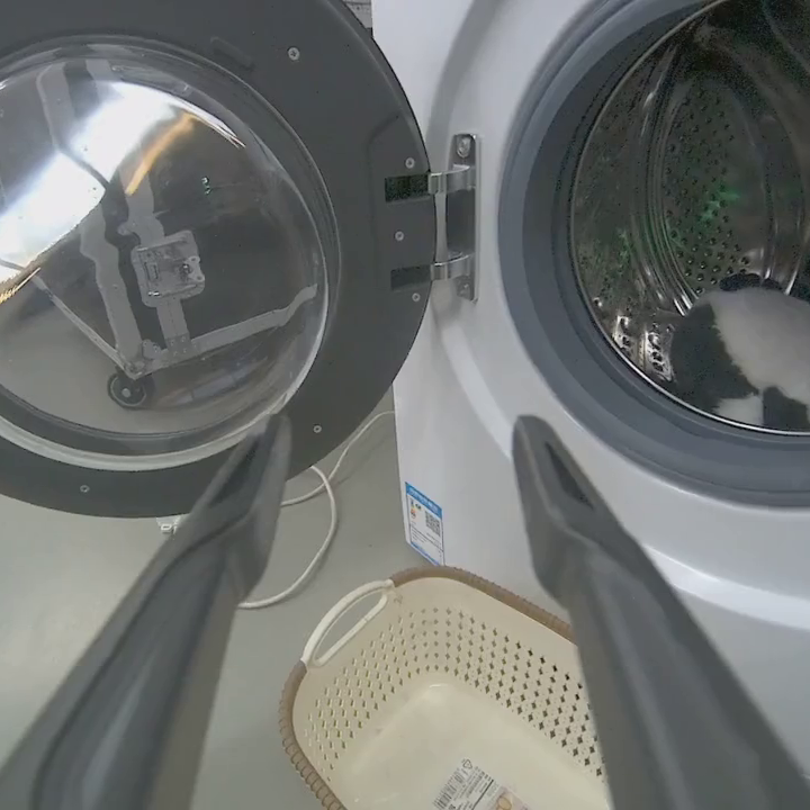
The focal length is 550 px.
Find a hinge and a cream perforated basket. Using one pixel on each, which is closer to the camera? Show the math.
Hinge: at (452, 183), depth ≈ 45.8 cm
Cream perforated basket: at (432, 701), depth ≈ 60.1 cm
Compare the depths: 45.8 < 60.1
Closer: hinge
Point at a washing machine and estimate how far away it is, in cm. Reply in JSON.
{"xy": [168, 217], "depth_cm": 36.2}
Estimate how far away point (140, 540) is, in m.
0.88
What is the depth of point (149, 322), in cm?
38.7
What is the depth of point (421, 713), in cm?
59.1
